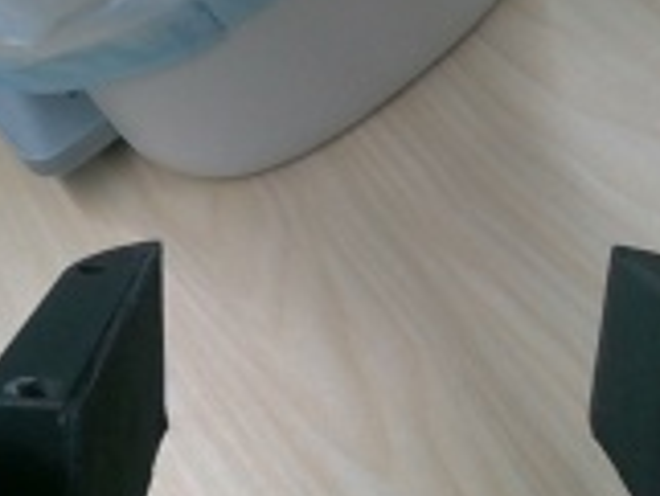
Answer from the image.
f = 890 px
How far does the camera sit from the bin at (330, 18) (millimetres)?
The depth is 258 mm.
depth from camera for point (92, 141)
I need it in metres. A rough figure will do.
Looks like 0.30 m.
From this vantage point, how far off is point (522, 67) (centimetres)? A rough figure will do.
Approximately 31 cm.
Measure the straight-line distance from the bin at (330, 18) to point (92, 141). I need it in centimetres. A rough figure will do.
Roughly 9 cm in a straight line.
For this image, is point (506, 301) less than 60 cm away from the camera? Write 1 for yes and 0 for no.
1
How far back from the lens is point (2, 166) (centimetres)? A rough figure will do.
About 33 cm.
